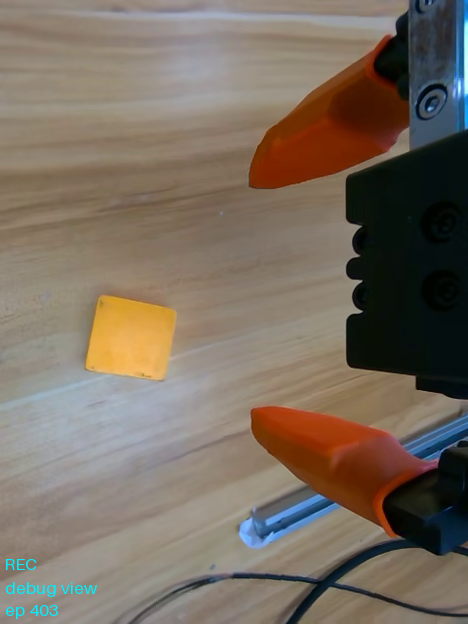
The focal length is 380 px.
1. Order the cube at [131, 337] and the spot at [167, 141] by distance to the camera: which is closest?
cube at [131, 337]
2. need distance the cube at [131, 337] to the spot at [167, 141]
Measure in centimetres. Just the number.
13
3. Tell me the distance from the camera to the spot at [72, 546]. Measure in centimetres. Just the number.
22
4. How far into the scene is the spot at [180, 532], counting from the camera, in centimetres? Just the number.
24
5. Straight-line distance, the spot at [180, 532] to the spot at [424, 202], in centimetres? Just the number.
24
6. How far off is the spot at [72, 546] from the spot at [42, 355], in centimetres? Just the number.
11
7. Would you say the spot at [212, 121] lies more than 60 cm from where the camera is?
No
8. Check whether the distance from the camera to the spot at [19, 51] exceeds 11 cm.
Yes
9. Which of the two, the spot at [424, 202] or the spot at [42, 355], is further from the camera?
spot at [42, 355]
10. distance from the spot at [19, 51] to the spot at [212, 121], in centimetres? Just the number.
12
